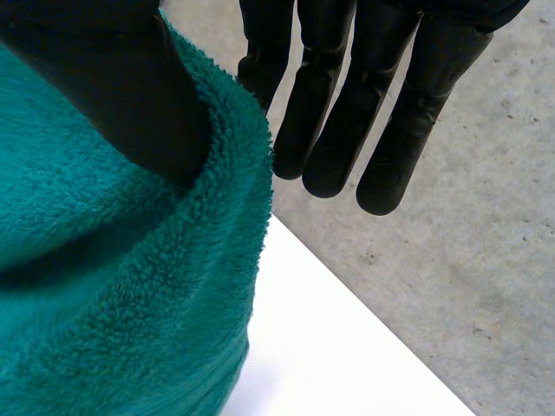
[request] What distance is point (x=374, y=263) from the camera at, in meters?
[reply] Approximately 0.626 meters
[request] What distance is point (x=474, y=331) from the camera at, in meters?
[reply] Approximately 0.551 meters
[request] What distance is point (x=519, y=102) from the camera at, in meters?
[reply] Approximately 0.510 meters
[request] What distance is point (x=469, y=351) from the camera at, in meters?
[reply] Approximately 0.557 meters
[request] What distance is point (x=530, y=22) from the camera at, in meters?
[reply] Approximately 0.499 meters
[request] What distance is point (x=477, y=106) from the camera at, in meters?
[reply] Approximately 0.536 meters
